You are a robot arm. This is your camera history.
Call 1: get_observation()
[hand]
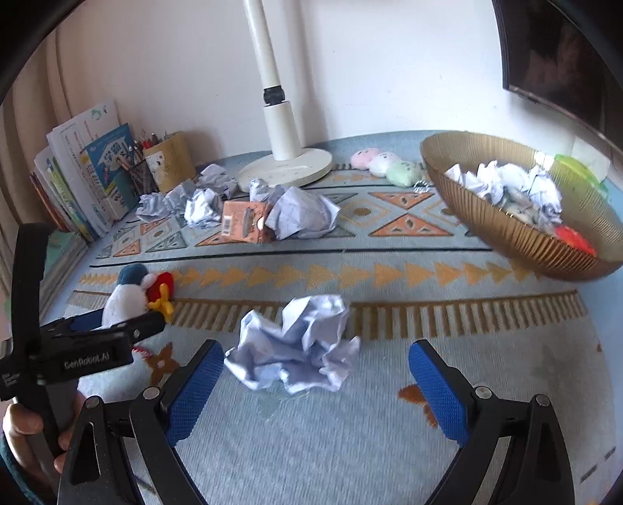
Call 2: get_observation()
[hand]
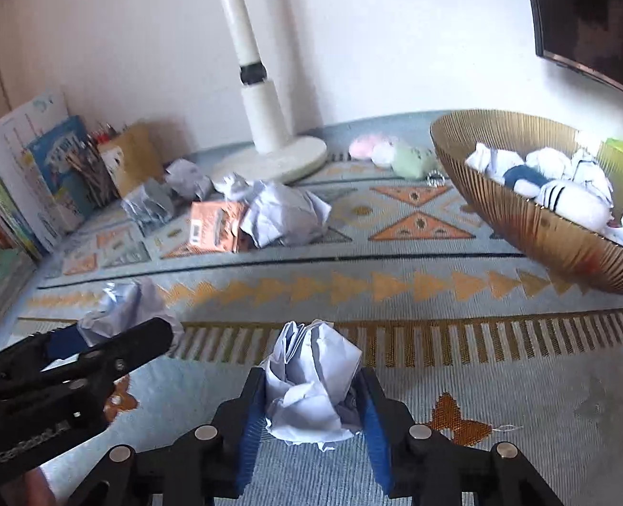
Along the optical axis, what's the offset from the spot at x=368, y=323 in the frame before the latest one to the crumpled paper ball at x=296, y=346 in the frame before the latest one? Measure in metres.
-0.033 meters.
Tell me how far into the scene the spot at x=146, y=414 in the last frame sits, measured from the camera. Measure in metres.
0.136 meters.
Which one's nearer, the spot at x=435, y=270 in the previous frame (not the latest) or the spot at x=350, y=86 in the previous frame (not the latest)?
The spot at x=435, y=270 in the previous frame (not the latest).
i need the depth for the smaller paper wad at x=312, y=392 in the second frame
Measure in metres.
0.092 meters.
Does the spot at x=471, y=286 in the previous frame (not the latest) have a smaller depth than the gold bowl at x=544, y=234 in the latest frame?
No.
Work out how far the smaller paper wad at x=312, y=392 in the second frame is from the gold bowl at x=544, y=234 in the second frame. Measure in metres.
0.138 meters.
